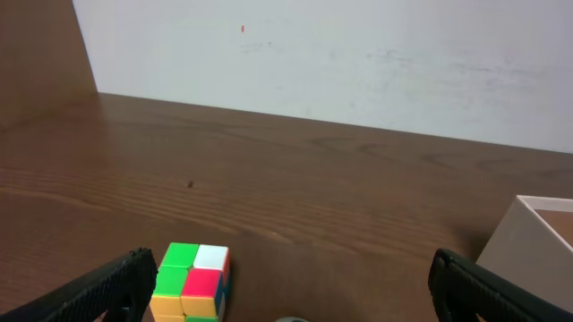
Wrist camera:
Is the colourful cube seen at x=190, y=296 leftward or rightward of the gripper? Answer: Should be left.
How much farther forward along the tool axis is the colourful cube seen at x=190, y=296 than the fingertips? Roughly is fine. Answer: Close to 73 mm.
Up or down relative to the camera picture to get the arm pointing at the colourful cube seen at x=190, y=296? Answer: Shift down, then it points at the colourful cube seen at x=190, y=296.
